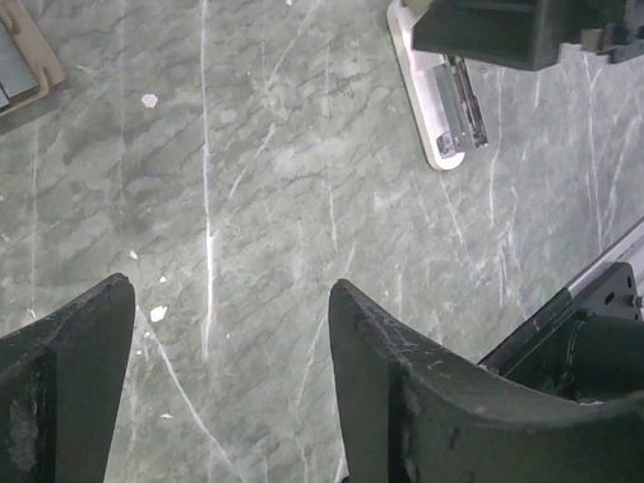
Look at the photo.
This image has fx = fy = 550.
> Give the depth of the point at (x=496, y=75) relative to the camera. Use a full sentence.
The z-distance from the camera to the point at (x=496, y=75) is 396mm.
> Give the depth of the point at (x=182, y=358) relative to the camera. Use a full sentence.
The z-distance from the camera to the point at (x=182, y=358) is 248mm.
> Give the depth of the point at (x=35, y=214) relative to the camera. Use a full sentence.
The z-distance from the camera to the point at (x=35, y=214) is 206mm.
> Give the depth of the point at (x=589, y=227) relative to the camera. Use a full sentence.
The z-distance from the camera to the point at (x=589, y=227) is 474mm.
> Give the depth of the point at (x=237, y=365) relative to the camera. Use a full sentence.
The z-distance from the camera to the point at (x=237, y=365) is 266mm.
